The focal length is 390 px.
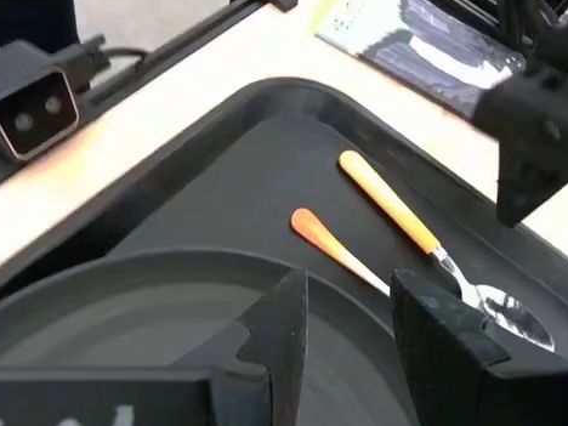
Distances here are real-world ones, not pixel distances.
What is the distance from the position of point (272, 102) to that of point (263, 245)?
11.2 centimetres

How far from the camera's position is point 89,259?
0.22m

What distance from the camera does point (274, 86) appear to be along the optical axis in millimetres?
290

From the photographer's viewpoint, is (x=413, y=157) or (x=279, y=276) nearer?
(x=279, y=276)

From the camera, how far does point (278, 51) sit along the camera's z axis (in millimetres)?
345

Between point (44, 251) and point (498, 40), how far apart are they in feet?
1.61

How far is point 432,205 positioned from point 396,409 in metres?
0.15

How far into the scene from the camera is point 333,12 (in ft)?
1.26

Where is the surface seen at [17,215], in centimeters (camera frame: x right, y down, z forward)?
(-14.4, 0.1, 22.6)

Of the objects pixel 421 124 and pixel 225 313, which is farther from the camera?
pixel 421 124

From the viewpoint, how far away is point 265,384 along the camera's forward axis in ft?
0.18

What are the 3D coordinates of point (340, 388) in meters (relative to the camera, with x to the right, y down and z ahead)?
(0.031, 0.096, 0.210)

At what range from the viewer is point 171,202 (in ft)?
0.81

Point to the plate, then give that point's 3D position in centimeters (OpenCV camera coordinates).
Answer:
(113,323), at (-8.1, 5.3, 19.5)

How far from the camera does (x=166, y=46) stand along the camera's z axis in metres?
0.31

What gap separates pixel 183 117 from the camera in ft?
0.94

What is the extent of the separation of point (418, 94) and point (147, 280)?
29.6cm

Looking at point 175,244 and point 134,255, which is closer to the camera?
point 134,255
